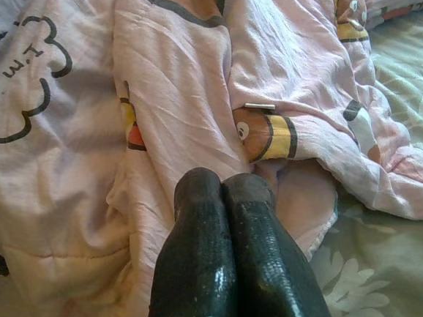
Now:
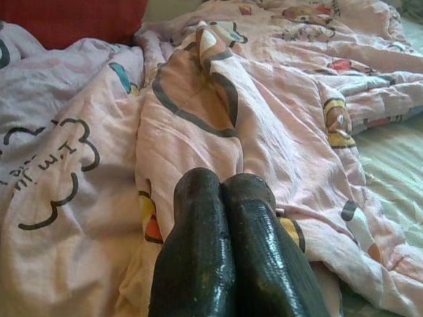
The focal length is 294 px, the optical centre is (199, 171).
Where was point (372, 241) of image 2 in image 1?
[374, 143]
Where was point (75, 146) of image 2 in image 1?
[41, 47]
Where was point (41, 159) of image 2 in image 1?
[5, 66]
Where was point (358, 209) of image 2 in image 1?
[362, 109]
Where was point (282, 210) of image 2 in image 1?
[273, 106]
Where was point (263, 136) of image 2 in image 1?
[255, 23]
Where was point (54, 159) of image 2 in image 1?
[20, 65]
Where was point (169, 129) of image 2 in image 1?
[146, 22]
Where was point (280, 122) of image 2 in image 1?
[280, 12]
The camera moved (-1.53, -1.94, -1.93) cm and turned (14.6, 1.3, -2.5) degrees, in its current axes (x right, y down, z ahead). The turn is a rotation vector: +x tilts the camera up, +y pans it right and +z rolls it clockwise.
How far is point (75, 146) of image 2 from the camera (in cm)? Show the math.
Match in image 1: (41, 47)
Lens distortion: small
With the camera's turn undone = (41, 47) rotated by (-14.6, -1.3, 2.5) degrees = (48, 121)
Shift in x = 48 − 75 = -27 px
Pixels from centre = 48 − 199 = -151 px
Depth = (focal length × move right − pixels from centre × move ahead) ÷ shift = (294 × (-1.53) − (-151) × (-1.93)) ÷ (-27) = (-449.82 − 291.43) ÷ (-27) = -741.25 ÷ (-27) = 27.5 cm
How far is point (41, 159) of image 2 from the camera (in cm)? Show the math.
Match in image 1: (5, 66)
Lens distortion: small
With the camera's turn undone = (5, 66) rotated by (-14.6, -1.3, 2.5) degrees = (10, 136)
Shift in x = 10 − 41 = -31 px
Pixels from centre = 10 − 199 = -189 px
Depth = (focal length × move right − pixels from centre × move ahead) ÷ shift = (294 × (-1.53) − (-189) × (-1.93)) ÷ (-31) = (-449.82 − 364.77) ÷ (-31) = -814.59 ÷ (-31) = 26.3 cm
